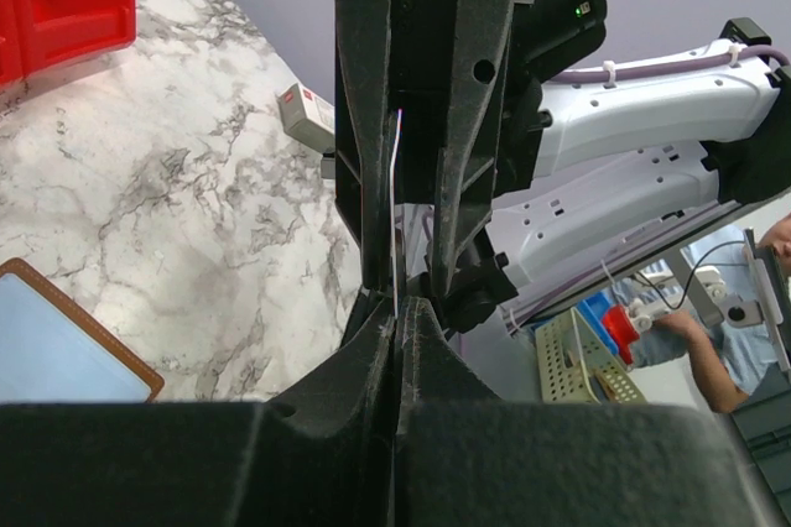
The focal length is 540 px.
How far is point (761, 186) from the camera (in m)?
0.436
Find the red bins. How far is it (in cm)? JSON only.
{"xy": [9, 12], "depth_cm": 28.4}
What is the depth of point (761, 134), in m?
0.394
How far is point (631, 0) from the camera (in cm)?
66.1
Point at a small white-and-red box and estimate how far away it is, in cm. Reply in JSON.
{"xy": [306, 118], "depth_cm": 59.3}
